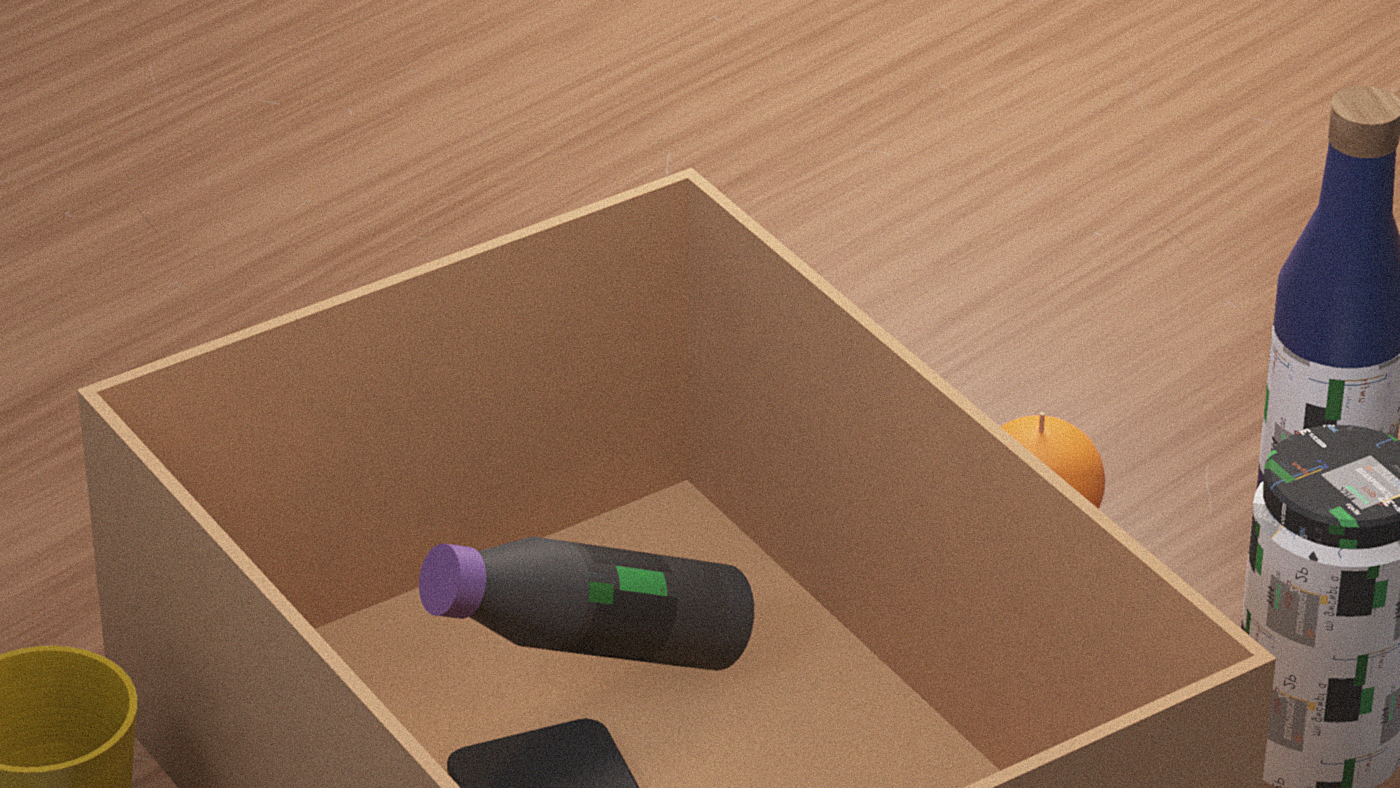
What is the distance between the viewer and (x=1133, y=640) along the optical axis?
5.522 ft

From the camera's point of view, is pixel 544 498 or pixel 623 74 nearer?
pixel 544 498

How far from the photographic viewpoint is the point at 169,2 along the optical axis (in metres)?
2.315

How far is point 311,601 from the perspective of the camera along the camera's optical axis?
1874 mm

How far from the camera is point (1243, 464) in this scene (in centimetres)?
198.7

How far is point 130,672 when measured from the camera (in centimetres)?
180.7

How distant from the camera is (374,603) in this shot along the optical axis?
6.224ft

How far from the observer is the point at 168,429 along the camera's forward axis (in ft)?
5.828

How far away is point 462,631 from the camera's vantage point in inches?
74.14

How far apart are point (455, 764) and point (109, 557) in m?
0.169

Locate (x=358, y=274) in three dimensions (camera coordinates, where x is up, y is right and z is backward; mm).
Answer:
(59, -168, -2109)

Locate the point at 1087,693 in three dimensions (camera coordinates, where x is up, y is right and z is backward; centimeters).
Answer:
(-12.1, 15.6, -172.7)

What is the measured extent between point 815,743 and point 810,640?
0.225ft

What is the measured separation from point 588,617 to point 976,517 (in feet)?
0.555

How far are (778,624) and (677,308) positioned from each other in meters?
0.149

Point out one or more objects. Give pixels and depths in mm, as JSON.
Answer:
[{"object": "jar", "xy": [1329, 606], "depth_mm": 1733}]

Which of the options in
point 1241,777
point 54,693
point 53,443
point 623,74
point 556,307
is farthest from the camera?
point 623,74

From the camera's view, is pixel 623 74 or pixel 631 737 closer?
pixel 631 737
